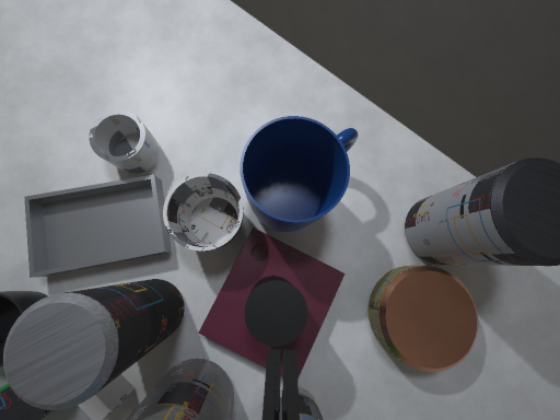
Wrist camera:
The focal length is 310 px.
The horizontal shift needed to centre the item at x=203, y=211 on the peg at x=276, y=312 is 9 cm.
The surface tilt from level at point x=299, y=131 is 89 degrees.
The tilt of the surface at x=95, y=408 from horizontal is 1 degree.
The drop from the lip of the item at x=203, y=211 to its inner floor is 5 cm.
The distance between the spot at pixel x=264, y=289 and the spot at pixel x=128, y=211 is 16 cm.
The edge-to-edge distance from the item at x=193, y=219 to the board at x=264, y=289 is 1 cm.
